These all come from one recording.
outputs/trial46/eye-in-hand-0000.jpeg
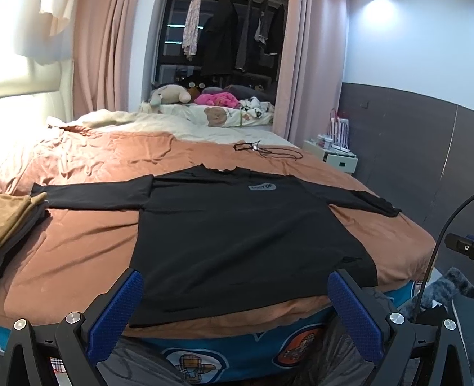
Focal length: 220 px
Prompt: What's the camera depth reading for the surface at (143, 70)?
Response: around 1.48 m

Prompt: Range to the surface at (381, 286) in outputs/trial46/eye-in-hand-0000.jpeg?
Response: around 0.44 m

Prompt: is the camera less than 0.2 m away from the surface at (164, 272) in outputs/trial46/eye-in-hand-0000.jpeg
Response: no

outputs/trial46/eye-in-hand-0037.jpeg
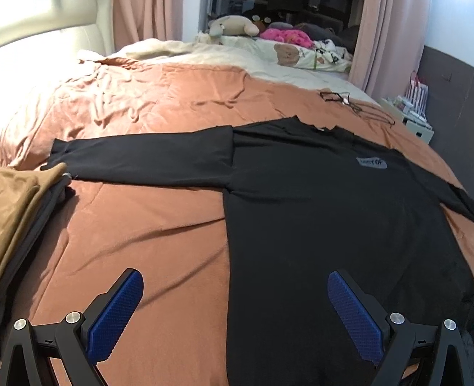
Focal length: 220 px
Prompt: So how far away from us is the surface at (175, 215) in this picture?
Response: around 0.32 m

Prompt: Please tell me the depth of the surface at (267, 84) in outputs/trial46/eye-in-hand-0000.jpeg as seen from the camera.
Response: around 2.57 m

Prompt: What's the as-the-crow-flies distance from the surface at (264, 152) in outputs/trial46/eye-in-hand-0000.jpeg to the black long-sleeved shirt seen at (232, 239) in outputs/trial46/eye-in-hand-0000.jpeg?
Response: around 0.80 m

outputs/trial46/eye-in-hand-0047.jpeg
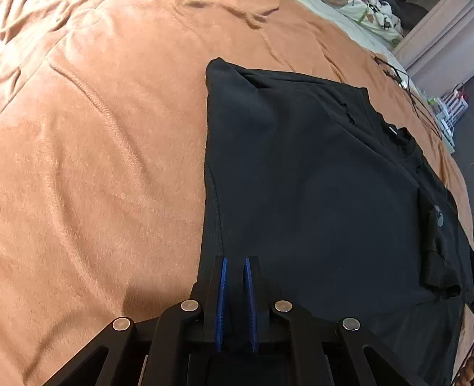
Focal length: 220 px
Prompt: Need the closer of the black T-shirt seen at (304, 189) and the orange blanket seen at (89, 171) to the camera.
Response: the orange blanket

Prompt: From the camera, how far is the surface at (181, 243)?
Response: around 0.13 m

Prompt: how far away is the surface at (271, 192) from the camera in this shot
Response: around 0.16 m

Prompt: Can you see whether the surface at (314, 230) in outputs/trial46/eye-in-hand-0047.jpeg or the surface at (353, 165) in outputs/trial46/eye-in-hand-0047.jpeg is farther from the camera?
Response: the surface at (353, 165) in outputs/trial46/eye-in-hand-0047.jpeg

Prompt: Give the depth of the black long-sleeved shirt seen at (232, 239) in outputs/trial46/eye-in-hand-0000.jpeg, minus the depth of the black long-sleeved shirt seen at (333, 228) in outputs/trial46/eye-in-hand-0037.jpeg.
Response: 0.15 m

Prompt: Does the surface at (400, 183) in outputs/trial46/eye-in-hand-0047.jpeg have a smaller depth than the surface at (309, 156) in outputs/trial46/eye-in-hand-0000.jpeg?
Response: yes

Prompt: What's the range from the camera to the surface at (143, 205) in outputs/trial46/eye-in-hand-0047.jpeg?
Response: around 0.13 m

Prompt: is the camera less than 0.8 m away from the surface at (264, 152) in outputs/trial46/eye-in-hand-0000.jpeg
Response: no

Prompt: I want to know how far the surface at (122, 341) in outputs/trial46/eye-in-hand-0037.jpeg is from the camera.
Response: around 0.17 m

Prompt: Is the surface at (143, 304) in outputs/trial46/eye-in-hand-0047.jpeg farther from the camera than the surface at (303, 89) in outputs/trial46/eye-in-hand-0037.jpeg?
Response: no

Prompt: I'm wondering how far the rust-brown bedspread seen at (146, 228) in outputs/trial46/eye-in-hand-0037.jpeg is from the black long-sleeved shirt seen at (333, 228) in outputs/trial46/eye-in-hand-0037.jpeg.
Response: around 0.28 m

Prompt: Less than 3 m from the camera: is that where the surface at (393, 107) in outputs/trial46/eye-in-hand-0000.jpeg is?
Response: yes

